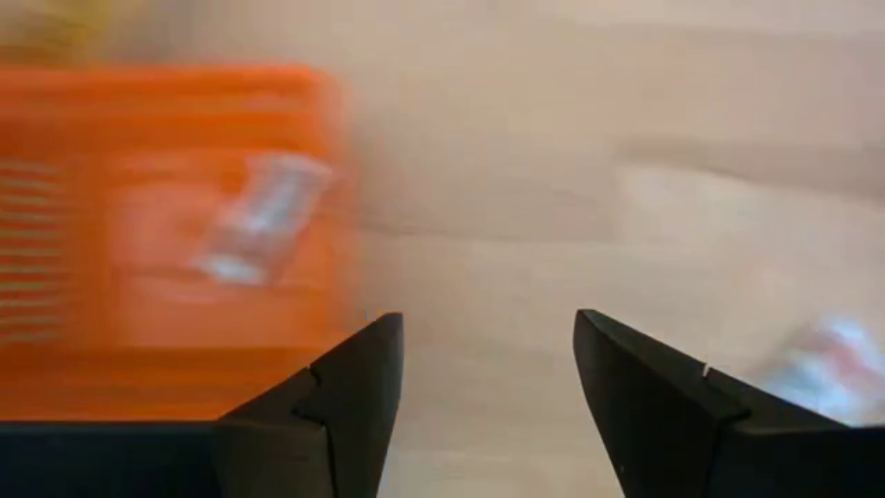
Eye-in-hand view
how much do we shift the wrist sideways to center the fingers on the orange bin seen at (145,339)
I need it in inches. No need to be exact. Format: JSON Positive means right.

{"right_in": -6}

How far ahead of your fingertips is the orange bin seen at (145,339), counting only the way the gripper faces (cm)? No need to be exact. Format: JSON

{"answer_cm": 7}

